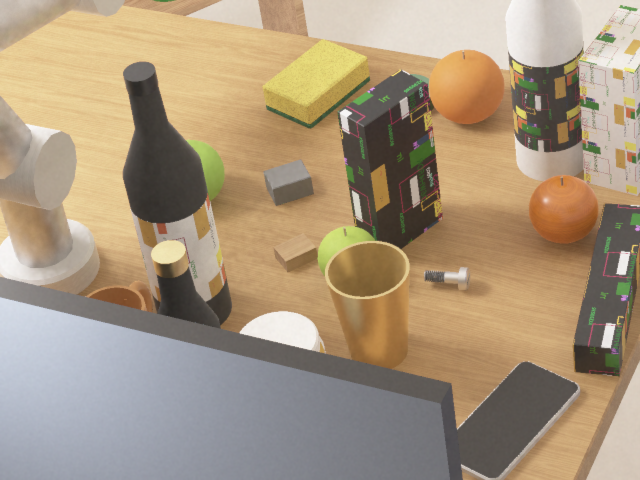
<question>Next, the distance between the block @ <295, 252> and the sponge @ <316, 83>. Tell me briefly.</question>
<answer>The estimated distance from the sponge @ <316, 83> to the block @ <295, 252> is 0.26m.</answer>
<question>Between the box @ <612, 104> and pixel <351, 341>, how far is it? Tell me briefly.</question>
<answer>Straight-line distance, pixel <351, 341> to the box @ <612, 104>: 0.36m.</answer>
<question>What's the depth to the box @ <612, 104>? Tell me briefly.</question>
<answer>The range from the camera to the box @ <612, 104> is 1.95m.</answer>
<question>Check if pixel <505, 53> is closer to camera than the sponge @ <316, 83>. Yes or no?</question>
<answer>No</answer>
<question>Tell me: pixel <312, 109> or pixel <147, 157>, which is nearer the camera? Tell me briefly.</question>
<answer>Of pixel <312, 109> and pixel <147, 157>, the lower depth value goes to pixel <147, 157>.</answer>
